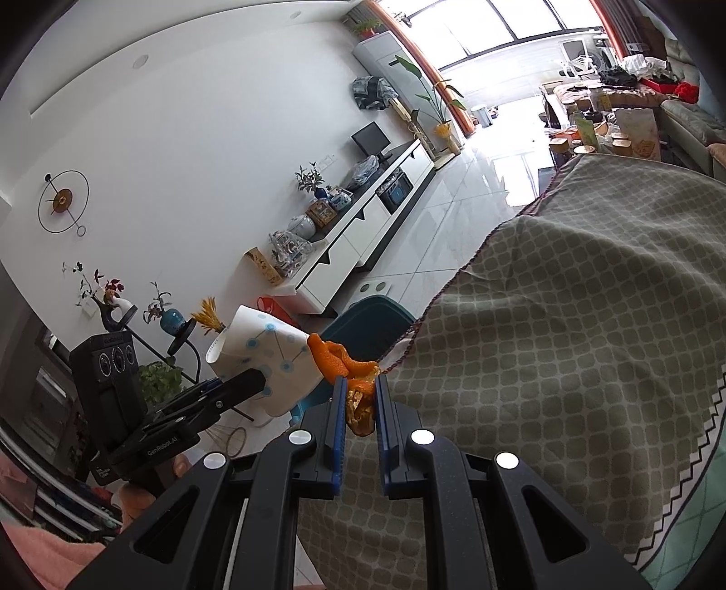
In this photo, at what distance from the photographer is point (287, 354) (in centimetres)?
19.4

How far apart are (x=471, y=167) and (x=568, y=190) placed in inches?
97.05

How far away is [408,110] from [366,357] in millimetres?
3055

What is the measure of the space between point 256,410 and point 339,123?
8.067 ft

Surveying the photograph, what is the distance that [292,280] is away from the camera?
163.8cm

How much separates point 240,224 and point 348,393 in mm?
1835

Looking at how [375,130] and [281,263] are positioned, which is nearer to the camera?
[281,263]

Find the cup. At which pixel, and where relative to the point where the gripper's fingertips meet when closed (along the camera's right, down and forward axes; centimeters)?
[263,358], offset (-6.9, -0.4, 5.9)

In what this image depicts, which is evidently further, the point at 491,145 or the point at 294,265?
the point at 491,145

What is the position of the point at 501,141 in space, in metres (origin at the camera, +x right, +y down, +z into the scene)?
(1.458, -1.754, 2.181)

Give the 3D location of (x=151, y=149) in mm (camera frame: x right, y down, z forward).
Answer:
(-1361, -1074, 1210)

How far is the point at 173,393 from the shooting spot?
45.05 inches

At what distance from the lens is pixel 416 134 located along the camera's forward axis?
2.498m

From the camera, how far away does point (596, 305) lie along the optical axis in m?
0.123

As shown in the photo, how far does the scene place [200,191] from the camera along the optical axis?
4.821 feet

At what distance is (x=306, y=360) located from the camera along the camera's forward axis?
200 millimetres

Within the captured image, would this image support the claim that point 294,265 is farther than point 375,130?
No

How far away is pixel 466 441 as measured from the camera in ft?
0.408
